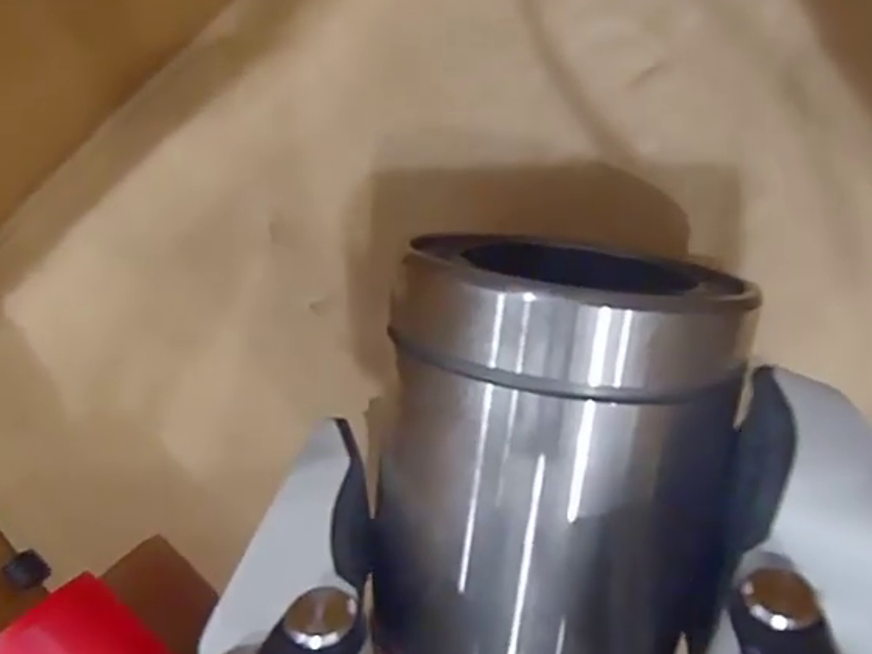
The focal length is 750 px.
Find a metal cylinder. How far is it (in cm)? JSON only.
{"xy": [552, 471], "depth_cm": 8.7}
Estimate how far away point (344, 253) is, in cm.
13.5
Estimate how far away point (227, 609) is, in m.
0.092
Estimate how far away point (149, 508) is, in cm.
16.3
